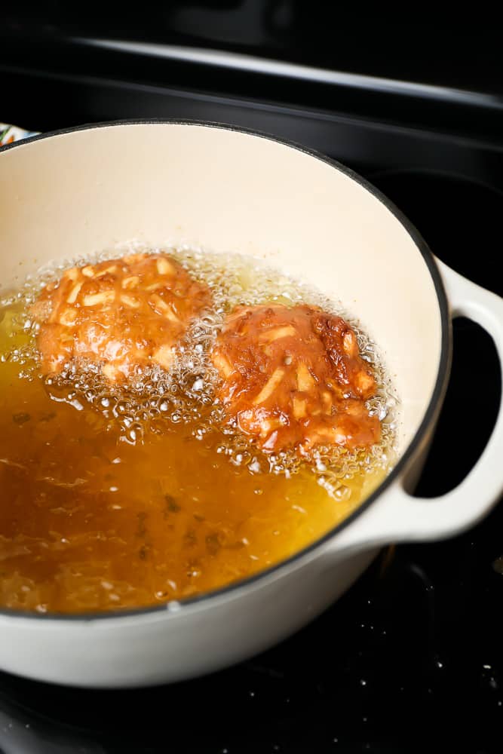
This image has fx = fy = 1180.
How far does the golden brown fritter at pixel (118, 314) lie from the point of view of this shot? 54.6cm
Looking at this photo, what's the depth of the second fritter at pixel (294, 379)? 51.8cm
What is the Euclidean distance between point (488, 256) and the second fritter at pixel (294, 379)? 15.5cm
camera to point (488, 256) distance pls 61.3cm
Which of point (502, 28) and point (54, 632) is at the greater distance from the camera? point (502, 28)
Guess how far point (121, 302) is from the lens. 55.0cm
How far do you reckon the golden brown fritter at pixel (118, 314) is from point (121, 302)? 0.7cm
